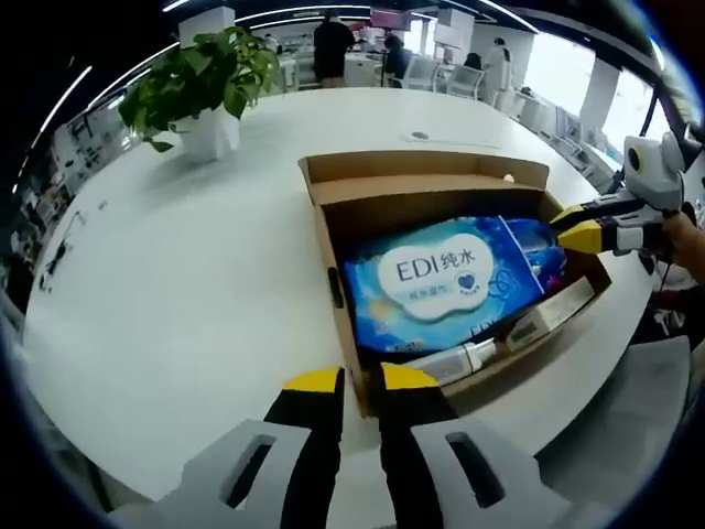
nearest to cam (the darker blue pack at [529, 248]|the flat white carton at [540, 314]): The flat white carton
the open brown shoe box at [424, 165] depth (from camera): 0.335 m
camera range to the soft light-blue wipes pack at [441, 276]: 0.195 m
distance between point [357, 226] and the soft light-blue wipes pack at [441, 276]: 0.085 m
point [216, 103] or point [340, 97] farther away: Point [340, 97]
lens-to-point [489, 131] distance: 0.579 m
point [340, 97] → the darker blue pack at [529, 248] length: 0.790 m
